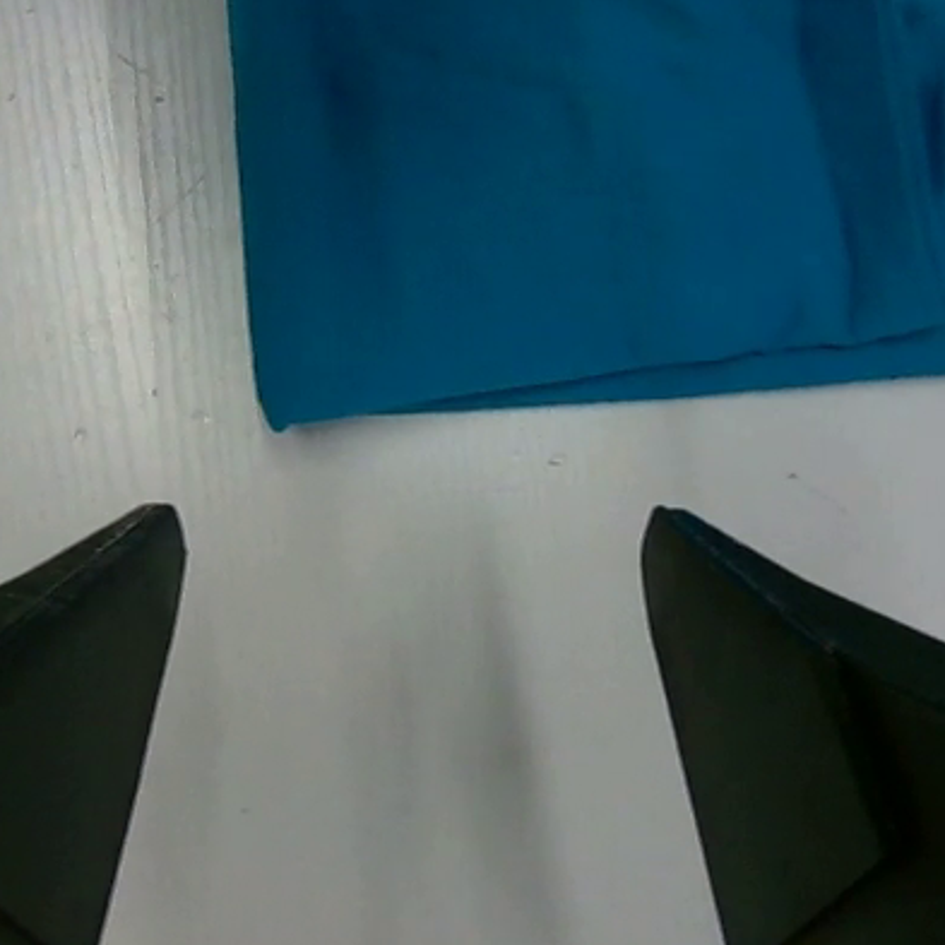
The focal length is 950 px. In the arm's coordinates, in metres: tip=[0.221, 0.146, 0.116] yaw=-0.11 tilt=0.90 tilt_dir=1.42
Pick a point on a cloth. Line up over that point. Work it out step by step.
Cloth: pixel (599, 116)
Where the gripper would land: (392, 488)
Error right in the image ≈ 0.059 m
Error up in the image ≈ 0.104 m
Image right, in the arm's axes = (cos(yaw), sin(yaw)) = (cos(-0.11), sin(-0.11)) = (0.994, -0.110)
Image up, in the arm's axes = (-sin(yaw), cos(yaw)) = (0.110, 0.994)
Move = error right × image right + error up × image up = 0.059 × (0.994, -0.110) + 0.104 × (0.110, 0.994) = (0.070, 0.097) m
Goal = tip + move = (0.221, 0.146) + (0.070, 0.097) = (0.291, 0.243) m
Length of the move = √(0.070² + 0.097²) = 0.120 m
Already lined up (within 0.02 m)? 0.120 ≥ 0.02, so no
